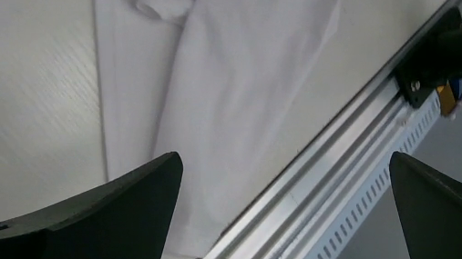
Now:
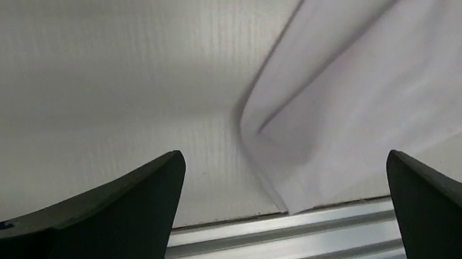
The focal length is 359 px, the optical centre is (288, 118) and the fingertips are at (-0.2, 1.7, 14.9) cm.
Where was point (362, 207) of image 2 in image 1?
[261, 201]
